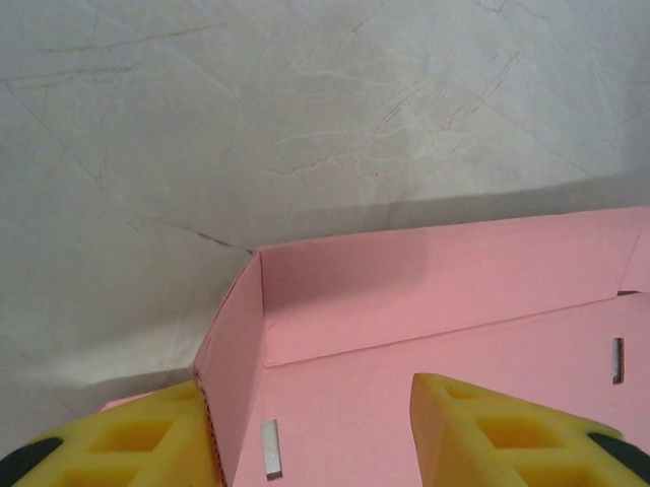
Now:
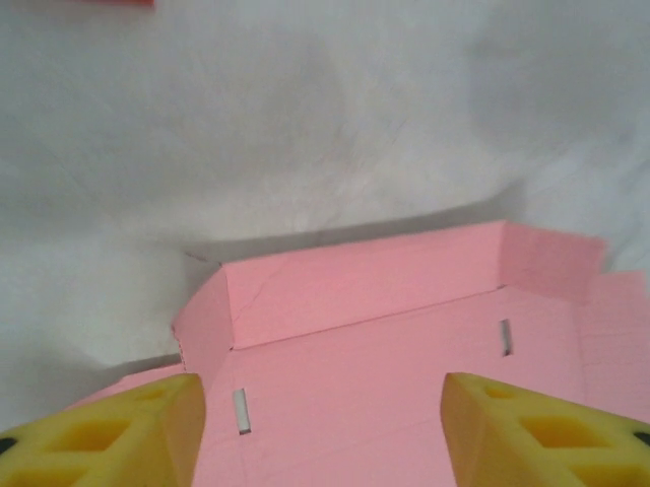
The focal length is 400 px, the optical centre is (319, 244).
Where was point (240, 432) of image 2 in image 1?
[268, 476]
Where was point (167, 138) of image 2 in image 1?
[181, 62]
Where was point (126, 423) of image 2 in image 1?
on the gripper
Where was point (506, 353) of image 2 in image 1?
[614, 381]
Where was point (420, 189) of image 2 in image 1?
[529, 155]
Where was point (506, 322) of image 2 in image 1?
[621, 340]
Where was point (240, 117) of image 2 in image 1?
[287, 36]
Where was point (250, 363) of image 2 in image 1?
[287, 386]
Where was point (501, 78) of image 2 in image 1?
out of view
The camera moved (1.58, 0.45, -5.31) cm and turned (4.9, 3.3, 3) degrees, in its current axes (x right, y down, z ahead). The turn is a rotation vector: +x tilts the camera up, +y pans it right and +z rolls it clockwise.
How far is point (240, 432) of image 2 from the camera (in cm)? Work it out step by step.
In image 1: (268, 476)
Lens distortion: small
Without the rotation = (268, 476) rotated by (-4.9, -3.3, -3) degrees = (255, 530)
Parallax in y = 530 − 432 = 98 px
Pixels from centre = 530 − 244 = 286 px
Depth = (focal length × move down − pixels from centre × move ahead) ÷ parallax = (400 × 0.45 − 286 × (-5.31)) ÷ 98 = (180 − (-1518.66)) ÷ 98 = 1698.66 ÷ 98 = 17.3 cm
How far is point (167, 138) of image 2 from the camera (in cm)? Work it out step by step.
In image 1: (181, 62)
Lens distortion: small
Without the rotation = (181, 62) rotated by (-4.9, -3.3, -3) degrees = (151, 106)
Parallax in y = 106 − 138 = -32 px
Pixels from centre = 106 − 244 = -138 px
Depth = (focal length × move down − pixels from centre × move ahead) ÷ parallax = (400 × 0.45 − (-138) × (-5.31)) ÷ (-32) = (180 − 732.78) ÷ (-32) = -552.78 ÷ (-32) = 17.3 cm
